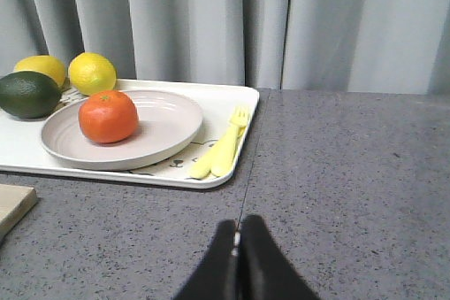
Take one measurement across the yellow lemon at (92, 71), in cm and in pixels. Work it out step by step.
Actual span ≈ 6.5 cm
Edges: (70, 78), (114, 66)
Span in the image = √((114 − 70)² + (78 − 66)²) = 46 px
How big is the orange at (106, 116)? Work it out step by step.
Actual span ≈ 6.8 cm
Edges: (80, 123), (136, 109)
Span in the image = √((136 − 80)² + (123 − 109)²) = 58 px
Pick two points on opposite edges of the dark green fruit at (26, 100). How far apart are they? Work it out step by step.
Actual span ≈ 6.4 cm
Edges: (26, 71), (26, 118)
Span in the image = 118 − 71 = 47 px
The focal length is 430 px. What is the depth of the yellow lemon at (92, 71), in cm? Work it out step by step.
Depth = focal length × actual span ÷ span in the image = 430 × 6.5 ÷ 46 = 60.8 cm
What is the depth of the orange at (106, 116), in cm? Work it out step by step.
Depth = focal length × actual span ÷ span in the image = 430 × 6.8 ÷ 58 = 50.4 cm
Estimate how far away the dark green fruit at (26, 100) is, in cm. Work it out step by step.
Depth = focal length × actual span ÷ span in the image = 430 × 6.4 ÷ 47 = 58.6 cm
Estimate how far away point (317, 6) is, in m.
0.643
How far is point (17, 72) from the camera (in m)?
0.650
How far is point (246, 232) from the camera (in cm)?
10.3
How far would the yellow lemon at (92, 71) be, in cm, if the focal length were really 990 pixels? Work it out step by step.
Depth = focal length × actual span ÷ span in the image = 990 × 6.5 ÷ 46 = 139.9 cm
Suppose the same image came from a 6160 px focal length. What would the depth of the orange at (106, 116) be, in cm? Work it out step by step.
Depth = focal length × actual span ÷ span in the image = 6160 × 6.8 ÷ 58 = 722.2 cm
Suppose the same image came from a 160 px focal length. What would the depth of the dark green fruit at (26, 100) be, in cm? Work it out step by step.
Depth = focal length × actual span ÷ span in the image = 160 × 6.4 ÷ 47 = 21.8 cm
